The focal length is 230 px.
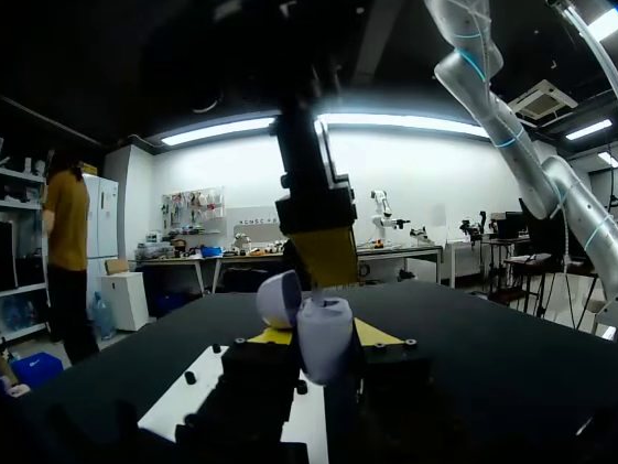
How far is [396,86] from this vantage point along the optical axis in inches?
104.36

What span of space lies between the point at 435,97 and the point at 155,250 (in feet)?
15.09

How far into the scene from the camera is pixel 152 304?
227.5 cm

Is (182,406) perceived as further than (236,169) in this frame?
No

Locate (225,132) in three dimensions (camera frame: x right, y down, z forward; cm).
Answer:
(-121.6, -140.2, 295.4)

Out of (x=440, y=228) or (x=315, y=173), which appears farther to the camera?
(x=440, y=228)

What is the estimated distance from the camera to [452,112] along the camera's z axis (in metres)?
2.73

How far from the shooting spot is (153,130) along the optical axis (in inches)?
109.77

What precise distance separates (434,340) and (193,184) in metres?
3.65

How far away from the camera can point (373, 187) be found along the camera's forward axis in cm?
303.8

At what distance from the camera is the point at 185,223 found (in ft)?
10.34

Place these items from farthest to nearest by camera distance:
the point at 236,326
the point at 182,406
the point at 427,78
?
the point at 427,78 > the point at 236,326 > the point at 182,406

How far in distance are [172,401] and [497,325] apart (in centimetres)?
43.3

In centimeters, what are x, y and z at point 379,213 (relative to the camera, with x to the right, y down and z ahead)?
(85.4, -23.0, 273.2)

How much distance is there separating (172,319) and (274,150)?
3.10 meters

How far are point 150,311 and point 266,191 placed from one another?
224.2cm

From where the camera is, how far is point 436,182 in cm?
300.4

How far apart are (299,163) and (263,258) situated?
250.6 centimetres

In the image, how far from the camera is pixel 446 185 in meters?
2.99

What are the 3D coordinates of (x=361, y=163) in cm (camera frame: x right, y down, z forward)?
(72.5, -95.5, 308.0)

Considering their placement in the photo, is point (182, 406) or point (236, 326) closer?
point (182, 406)

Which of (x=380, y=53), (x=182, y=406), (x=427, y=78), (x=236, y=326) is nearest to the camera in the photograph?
(x=182, y=406)

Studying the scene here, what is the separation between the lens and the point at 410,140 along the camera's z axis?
10.138ft
